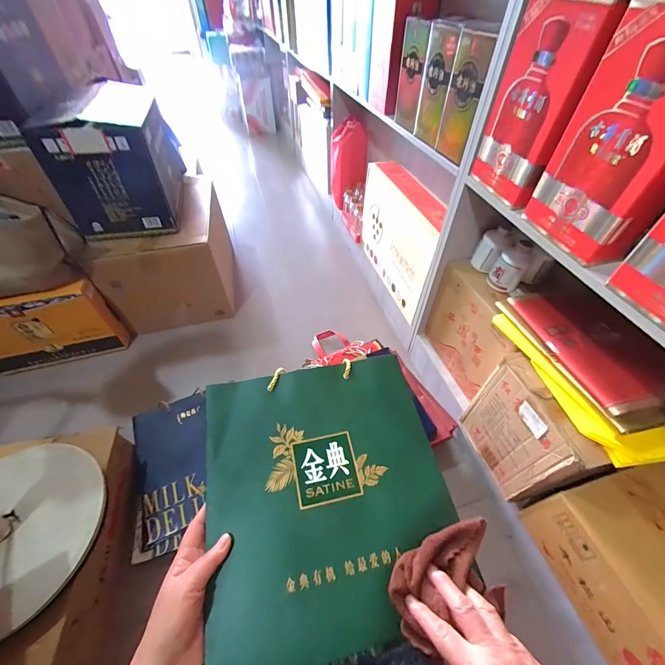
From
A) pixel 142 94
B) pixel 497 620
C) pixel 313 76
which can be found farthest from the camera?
pixel 313 76

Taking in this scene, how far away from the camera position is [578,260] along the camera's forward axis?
0.455 meters

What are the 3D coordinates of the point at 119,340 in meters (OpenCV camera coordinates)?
(-0.750, 0.029, 1.097)

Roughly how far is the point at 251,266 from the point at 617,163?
1.293m

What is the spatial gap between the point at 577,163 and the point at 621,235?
11.5cm

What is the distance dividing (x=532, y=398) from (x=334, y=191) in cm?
126.0

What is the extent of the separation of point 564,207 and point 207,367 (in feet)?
3.410

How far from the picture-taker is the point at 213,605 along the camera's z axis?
12.79 inches

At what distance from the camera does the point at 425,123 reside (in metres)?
0.750

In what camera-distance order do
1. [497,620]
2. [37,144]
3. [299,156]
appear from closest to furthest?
1. [497,620]
2. [37,144]
3. [299,156]

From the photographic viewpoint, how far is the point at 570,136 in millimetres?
431

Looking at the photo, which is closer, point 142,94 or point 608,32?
point 608,32

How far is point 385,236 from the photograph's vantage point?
1091mm

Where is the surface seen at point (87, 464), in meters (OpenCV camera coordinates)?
(-0.501, 0.270, 0.638)

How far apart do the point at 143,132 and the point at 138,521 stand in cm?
96.5

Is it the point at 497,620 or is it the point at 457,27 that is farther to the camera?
the point at 457,27

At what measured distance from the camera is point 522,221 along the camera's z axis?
53.6 cm

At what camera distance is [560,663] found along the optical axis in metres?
0.645

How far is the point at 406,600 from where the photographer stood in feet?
1.084

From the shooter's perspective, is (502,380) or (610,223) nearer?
(610,223)

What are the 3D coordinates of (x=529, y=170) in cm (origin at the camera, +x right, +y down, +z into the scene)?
(31.7, -26.1, 50.3)

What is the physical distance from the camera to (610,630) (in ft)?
1.659

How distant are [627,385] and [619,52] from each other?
44.5 cm
